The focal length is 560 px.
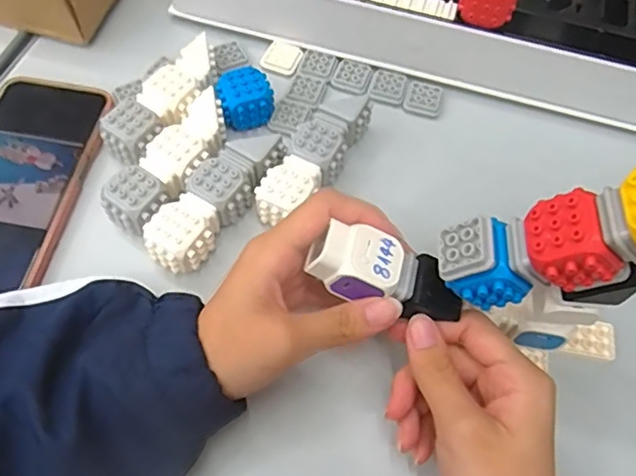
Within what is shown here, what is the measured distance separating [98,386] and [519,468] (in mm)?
195

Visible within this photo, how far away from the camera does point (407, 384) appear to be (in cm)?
29.0

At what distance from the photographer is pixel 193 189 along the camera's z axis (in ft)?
1.142

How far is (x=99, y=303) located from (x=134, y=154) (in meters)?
0.113

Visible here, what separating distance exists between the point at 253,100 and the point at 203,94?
0.115ft

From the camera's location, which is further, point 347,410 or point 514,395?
point 347,410

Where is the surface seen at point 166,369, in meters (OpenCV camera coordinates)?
(-0.073, 0.064, 0.270)

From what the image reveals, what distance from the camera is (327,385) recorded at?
1.073 feet

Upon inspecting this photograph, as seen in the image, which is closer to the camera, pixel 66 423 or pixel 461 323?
pixel 66 423

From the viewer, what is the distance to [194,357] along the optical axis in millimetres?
271

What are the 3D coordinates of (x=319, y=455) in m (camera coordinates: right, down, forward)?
(0.001, 0.123, 0.314)

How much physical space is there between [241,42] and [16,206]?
20.6cm

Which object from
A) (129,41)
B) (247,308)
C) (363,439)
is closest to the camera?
(247,308)

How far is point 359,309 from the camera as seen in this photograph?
0.279 meters

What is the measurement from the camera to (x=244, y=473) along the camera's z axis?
0.305m

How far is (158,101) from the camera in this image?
0.380 metres

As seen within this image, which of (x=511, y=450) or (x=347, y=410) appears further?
(x=347, y=410)

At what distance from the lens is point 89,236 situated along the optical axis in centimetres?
36.3

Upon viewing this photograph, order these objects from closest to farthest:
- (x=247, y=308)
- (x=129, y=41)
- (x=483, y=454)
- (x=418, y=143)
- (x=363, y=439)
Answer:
(x=483, y=454)
(x=247, y=308)
(x=363, y=439)
(x=418, y=143)
(x=129, y=41)

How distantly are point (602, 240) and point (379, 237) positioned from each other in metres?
0.102

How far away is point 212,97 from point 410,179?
150mm

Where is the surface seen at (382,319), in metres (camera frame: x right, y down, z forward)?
(0.032, 0.041, 0.278)

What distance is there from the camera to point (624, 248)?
0.222 meters
